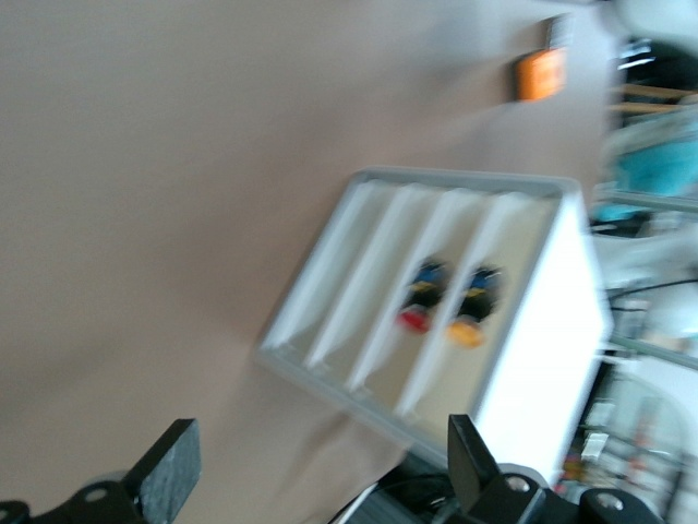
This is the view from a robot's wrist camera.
The estimated distance from the surface at x=592, y=112 to the surface at x=37, y=235 is 139.0 cm.
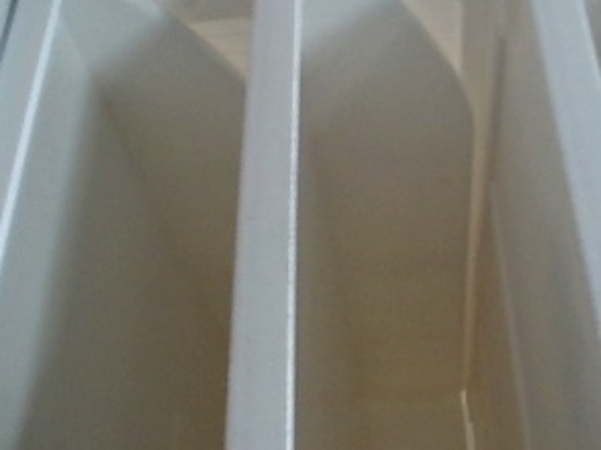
The estimated distance from the surface at x=84, y=385 to the surface at x=495, y=70 is 15.4 cm.
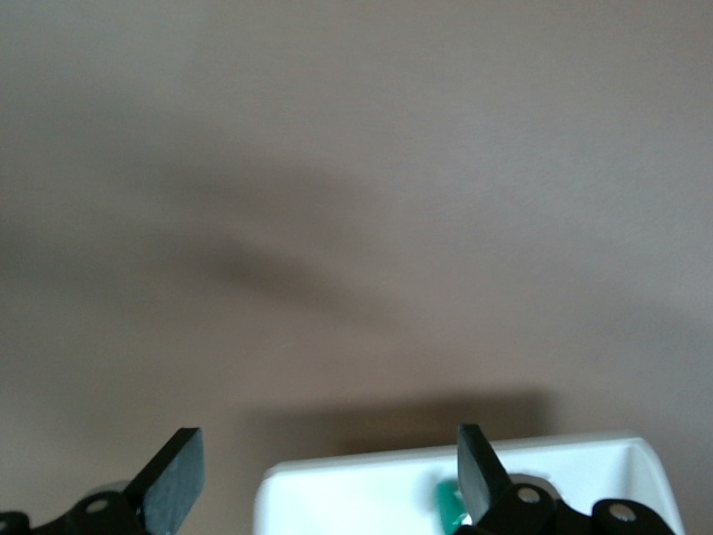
The estimated distance from the surface at x=673, y=302 to the surface at x=113, y=351 is 45.6 cm.
